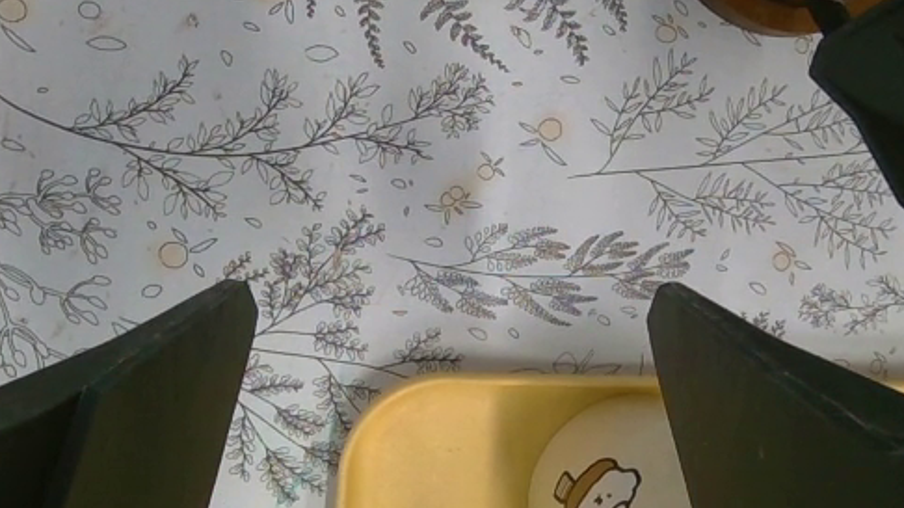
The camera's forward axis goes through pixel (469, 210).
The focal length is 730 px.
camera frame (x forward, y left, z up): where is the cartoon-printed cream ceramic mug relative to the fingertip point, in inches?

[2.5, -1.8, -2.7]

